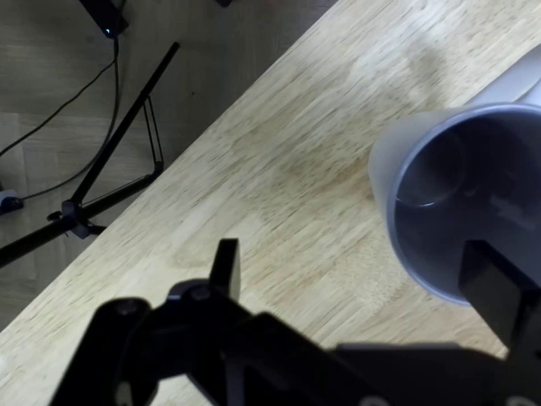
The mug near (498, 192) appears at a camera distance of 0.238m.
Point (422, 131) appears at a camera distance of 0.171m.
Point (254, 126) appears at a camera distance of 0.294m.
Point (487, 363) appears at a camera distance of 0.090m.
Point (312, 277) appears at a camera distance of 0.317m.
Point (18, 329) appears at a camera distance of 0.359m.
